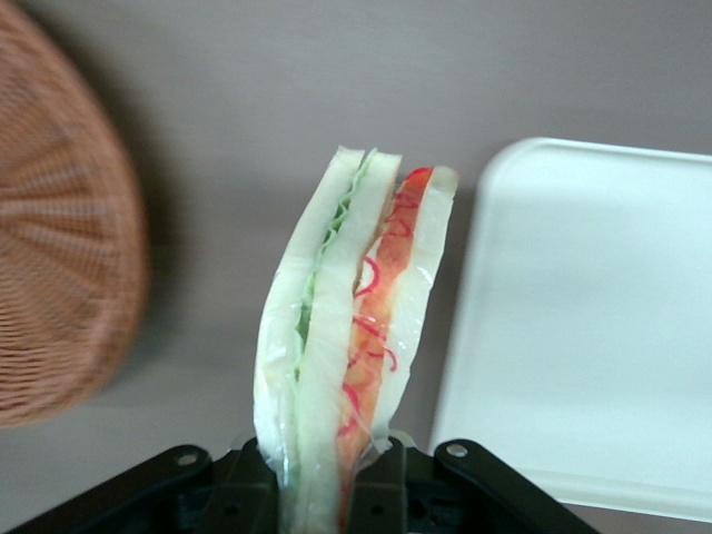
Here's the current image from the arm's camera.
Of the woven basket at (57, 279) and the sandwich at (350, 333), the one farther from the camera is the woven basket.
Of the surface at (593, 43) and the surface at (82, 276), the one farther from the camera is the surface at (82, 276).
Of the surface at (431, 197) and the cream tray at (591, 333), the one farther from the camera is the cream tray at (591, 333).
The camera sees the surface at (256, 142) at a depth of 273mm.
